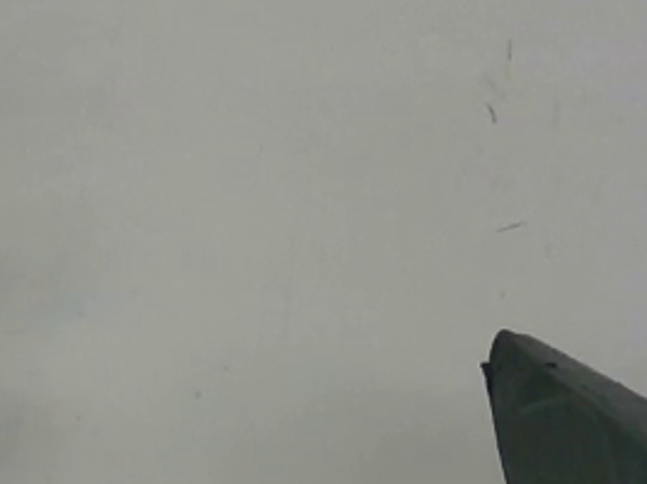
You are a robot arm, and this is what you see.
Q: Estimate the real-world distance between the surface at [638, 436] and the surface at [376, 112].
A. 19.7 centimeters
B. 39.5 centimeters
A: B
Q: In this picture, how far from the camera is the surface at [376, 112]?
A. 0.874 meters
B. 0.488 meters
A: B
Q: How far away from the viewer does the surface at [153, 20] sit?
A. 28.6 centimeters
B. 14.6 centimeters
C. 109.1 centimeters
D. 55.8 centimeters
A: D
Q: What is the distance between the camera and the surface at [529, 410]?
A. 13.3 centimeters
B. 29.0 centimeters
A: A
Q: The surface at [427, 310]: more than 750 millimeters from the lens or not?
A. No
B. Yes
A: A
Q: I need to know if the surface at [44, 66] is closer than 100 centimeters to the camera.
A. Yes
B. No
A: A
